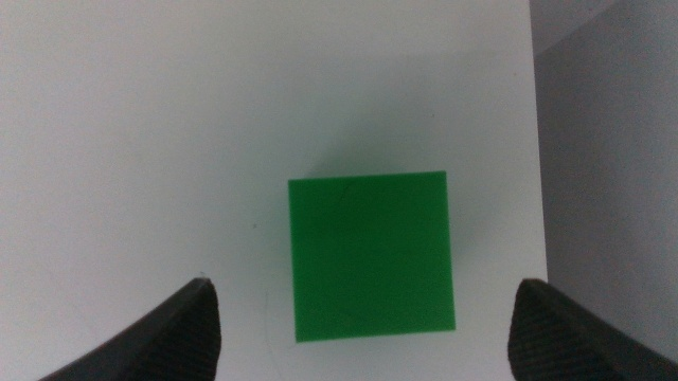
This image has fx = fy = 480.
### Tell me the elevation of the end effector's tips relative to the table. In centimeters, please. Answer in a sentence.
The tips are 7.9cm up.

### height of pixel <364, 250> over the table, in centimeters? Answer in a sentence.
It's 6.1cm up.

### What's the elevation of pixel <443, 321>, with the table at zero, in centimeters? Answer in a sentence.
It's 6.0cm up.

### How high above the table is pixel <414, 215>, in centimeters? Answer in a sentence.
Its height is 6.1cm.

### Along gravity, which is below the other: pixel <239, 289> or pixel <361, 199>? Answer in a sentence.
It's pixel <239, 289>.

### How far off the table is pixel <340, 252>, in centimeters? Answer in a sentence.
It's 6.1cm up.

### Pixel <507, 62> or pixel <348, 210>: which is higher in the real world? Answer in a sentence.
Pixel <348, 210> is higher.

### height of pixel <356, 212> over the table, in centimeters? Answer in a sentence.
Its height is 6.1cm.

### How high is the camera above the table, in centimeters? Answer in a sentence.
It's 19.7cm up.

